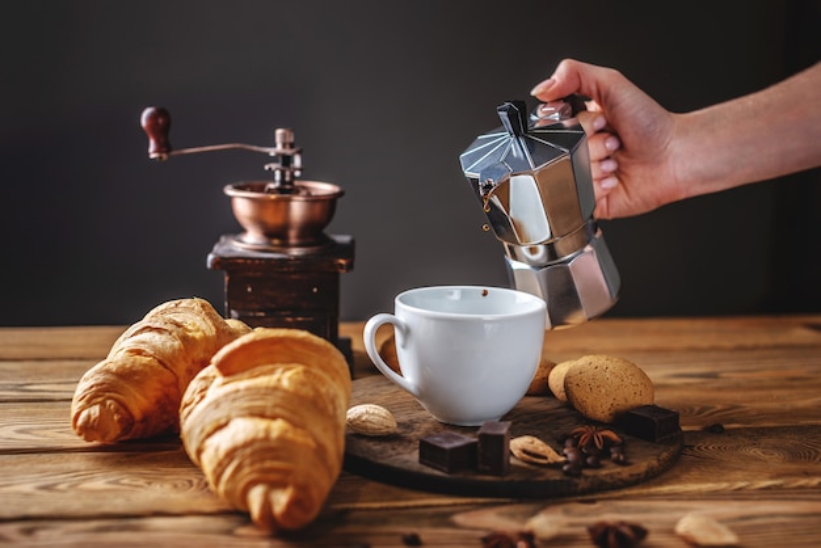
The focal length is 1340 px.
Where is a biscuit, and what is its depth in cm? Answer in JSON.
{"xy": [606, 387], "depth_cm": 87.8}
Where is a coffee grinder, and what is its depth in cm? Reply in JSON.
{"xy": [274, 239], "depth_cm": 105.9}
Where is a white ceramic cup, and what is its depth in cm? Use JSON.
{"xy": [463, 349], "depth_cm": 82.5}
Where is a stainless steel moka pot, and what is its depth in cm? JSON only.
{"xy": [544, 207], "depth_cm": 90.3}
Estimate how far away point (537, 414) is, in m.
0.90
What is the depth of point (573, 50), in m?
1.40
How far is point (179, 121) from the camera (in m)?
1.34
